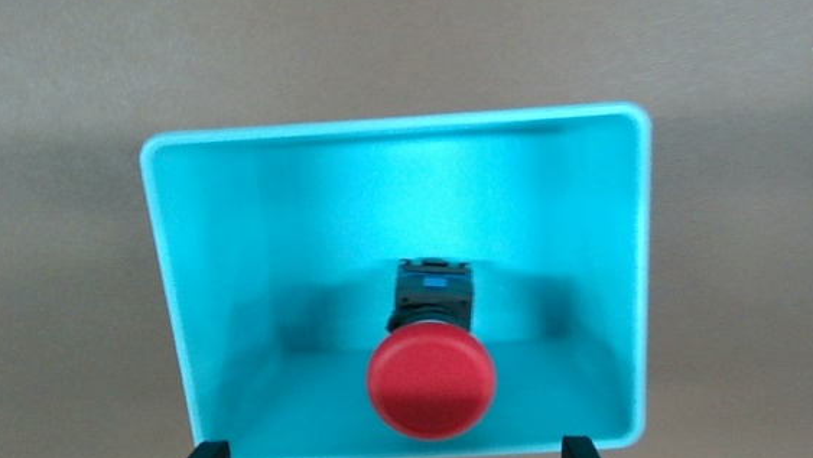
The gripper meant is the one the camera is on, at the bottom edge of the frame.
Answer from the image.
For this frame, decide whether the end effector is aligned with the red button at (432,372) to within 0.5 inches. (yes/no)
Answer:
No
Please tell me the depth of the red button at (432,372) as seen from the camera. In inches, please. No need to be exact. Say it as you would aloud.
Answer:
Seven inches
